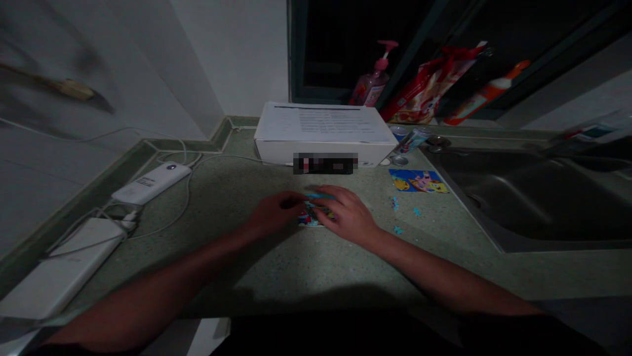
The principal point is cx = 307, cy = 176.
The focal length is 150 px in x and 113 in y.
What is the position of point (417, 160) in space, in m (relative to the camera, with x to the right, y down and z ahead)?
(0.368, -0.072, 0.512)

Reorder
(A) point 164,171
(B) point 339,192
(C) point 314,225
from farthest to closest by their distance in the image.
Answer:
(A) point 164,171 > (C) point 314,225 > (B) point 339,192

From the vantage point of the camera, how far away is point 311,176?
436mm

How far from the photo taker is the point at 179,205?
13.87 inches

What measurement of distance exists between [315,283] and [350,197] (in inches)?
8.27

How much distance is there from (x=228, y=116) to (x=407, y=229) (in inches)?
27.00

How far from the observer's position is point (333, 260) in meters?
0.298

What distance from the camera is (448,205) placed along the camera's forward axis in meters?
0.405

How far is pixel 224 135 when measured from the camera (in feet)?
1.650

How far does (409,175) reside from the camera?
46.6 cm

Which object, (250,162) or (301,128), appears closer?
(301,128)

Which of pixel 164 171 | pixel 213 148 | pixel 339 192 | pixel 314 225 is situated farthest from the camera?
pixel 213 148

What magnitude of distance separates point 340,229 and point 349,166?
21.4 cm

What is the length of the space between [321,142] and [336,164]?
82 mm

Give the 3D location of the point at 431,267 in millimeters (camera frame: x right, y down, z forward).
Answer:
(197, 189, 242)

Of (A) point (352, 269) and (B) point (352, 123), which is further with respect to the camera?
(B) point (352, 123)

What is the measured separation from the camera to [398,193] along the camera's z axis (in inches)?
16.46

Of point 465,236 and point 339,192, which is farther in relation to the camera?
point 465,236

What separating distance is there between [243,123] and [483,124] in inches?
39.24

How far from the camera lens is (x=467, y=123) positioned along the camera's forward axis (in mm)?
653

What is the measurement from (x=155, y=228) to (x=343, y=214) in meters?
0.389

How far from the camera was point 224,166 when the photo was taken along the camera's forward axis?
0.436 metres

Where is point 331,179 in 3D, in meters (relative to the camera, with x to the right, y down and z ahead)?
(0.066, 0.009, 0.431)
